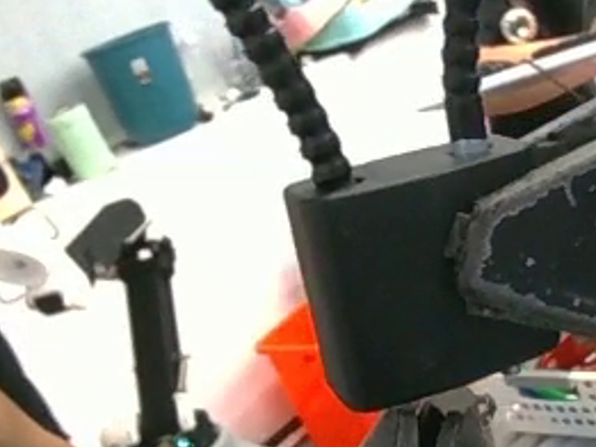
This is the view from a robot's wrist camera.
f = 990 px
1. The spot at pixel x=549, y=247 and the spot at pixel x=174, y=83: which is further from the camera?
The spot at pixel x=174, y=83
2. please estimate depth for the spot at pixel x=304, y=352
2.62 meters
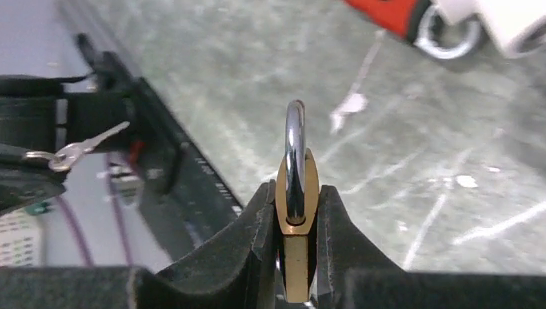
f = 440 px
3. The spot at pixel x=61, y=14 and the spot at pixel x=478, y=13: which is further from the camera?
The spot at pixel x=61, y=14
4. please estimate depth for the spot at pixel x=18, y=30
0.65 meters
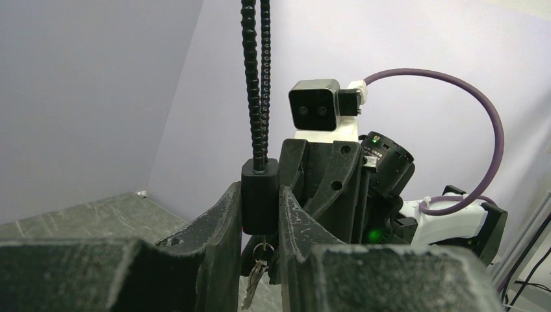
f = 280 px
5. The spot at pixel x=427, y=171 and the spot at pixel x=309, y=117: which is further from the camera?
The spot at pixel x=427, y=171
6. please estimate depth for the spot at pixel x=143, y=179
0.95 meters
